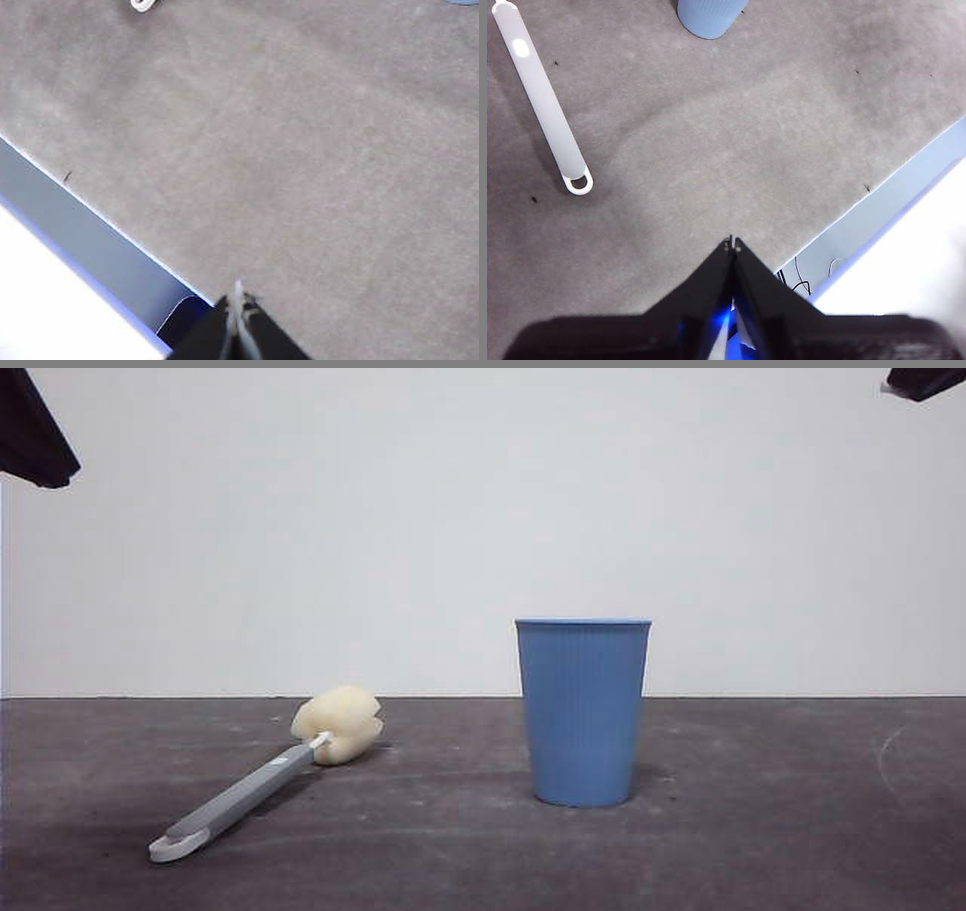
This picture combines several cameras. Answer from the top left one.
**Question:** I'd like the distance from the camera to point (x=174, y=15).
[A] 69.2 cm
[B] 39.0 cm
**Answer:** B

**Question:** For this image, is point (x=68, y=339) less than 46 cm away from the camera?
[A] No
[B] Yes
**Answer:** B

**Question:** What depth does the camera see point (x=446, y=48) at?
[A] 31.1 cm
[B] 16.2 cm
**Answer:** A

**Question:** What's the depth of point (x=109, y=314) in this frame?
[A] 35.1 cm
[B] 19.1 cm
[C] 64.7 cm
[D] 10.4 cm
**Answer:** A

**Question:** depth from camera for point (x=204, y=193)
[A] 16.0 cm
[B] 71.6 cm
[C] 33.9 cm
**Answer:** C

**Question:** Find the distance between point (x=174, y=15) and point (x=68, y=339).
[A] 115.6 cm
[B] 24.4 cm
[C] 53.1 cm
[D] 251.9 cm
**Answer:** B

